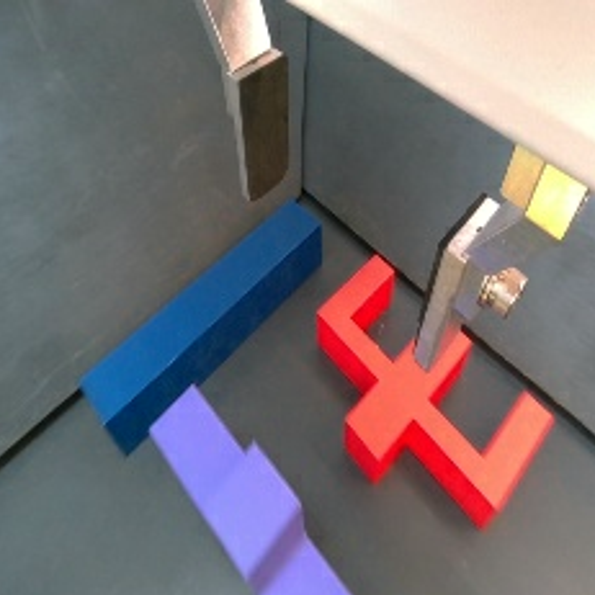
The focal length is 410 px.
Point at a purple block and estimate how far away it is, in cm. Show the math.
Position in the image: (253, 513)
Edges: (232, 561), (301, 516)
Apparent span = sqrt((301 - 232)**2 + (561 - 516)**2) = 82 px
True span ~ 3.1 cm
Depth = focal length * true span / apparent span = 410 * 3.1 / 82 = 15.5 cm
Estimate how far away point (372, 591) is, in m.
0.24
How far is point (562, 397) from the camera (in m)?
0.29
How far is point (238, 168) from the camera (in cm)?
36.6
